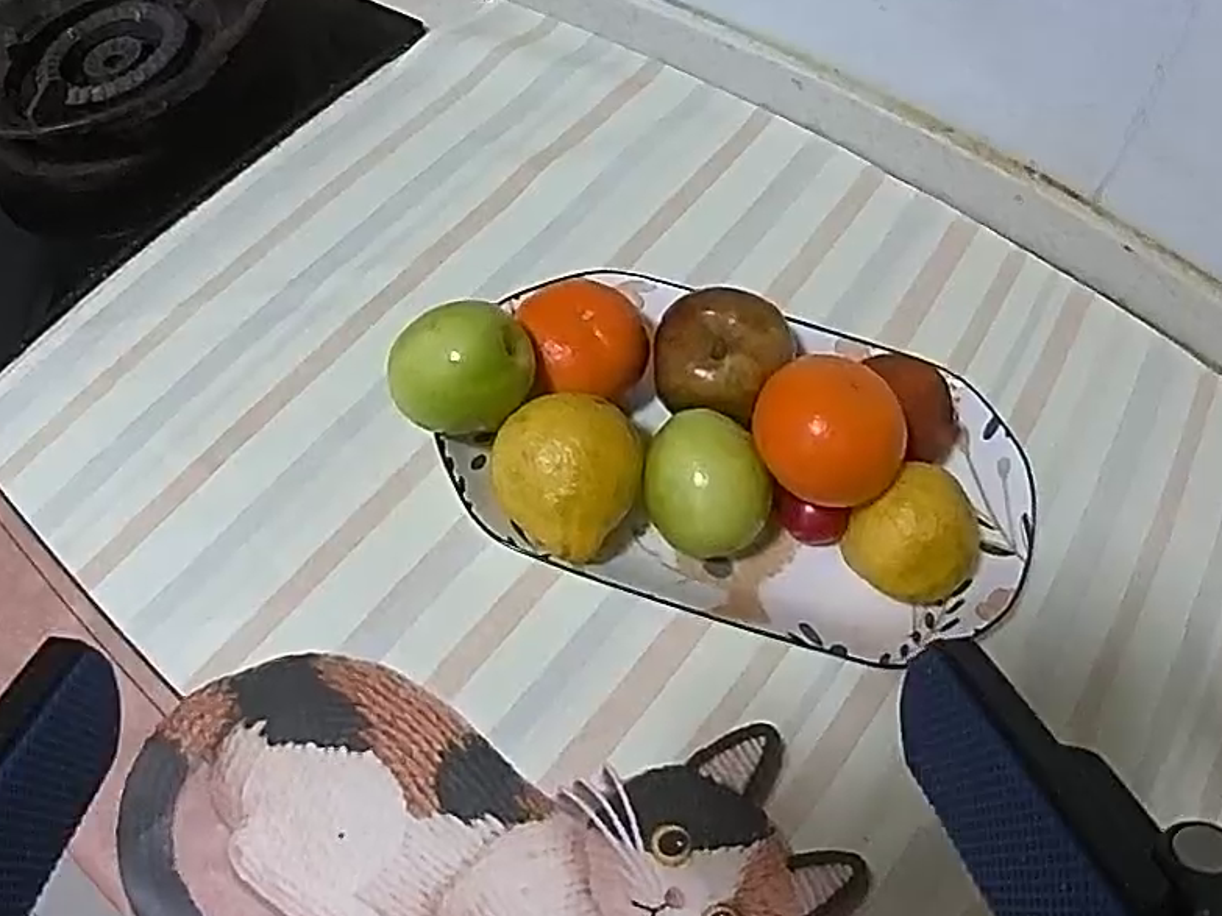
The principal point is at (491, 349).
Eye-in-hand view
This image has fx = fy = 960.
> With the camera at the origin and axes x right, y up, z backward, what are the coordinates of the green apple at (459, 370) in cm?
(-1.8, -0.2, -38.2)
